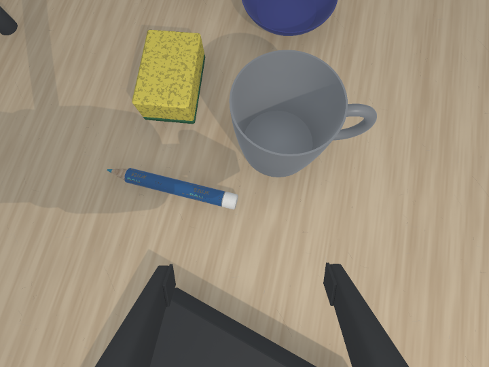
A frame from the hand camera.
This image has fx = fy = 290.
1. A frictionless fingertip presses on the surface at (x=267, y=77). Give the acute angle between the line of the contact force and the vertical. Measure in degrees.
86 deg
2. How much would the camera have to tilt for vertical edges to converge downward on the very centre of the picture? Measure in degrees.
14 deg
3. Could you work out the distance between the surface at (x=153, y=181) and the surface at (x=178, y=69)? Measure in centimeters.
11.2 cm
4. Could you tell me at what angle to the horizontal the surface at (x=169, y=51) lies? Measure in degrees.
0 deg
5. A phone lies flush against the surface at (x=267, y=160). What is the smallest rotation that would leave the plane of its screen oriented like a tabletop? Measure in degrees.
87 deg
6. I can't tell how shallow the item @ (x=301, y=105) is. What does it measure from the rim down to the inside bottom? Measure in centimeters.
8.2 cm
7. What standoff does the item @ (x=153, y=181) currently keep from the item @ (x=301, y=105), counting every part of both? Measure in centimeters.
3.1 cm
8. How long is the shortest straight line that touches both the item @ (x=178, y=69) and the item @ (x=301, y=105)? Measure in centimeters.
4.8 cm
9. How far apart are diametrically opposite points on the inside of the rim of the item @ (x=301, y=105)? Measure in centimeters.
8.7 cm
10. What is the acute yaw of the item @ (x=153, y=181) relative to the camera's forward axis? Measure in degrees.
72 deg
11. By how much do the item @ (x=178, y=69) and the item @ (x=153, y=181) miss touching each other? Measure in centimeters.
5.7 cm
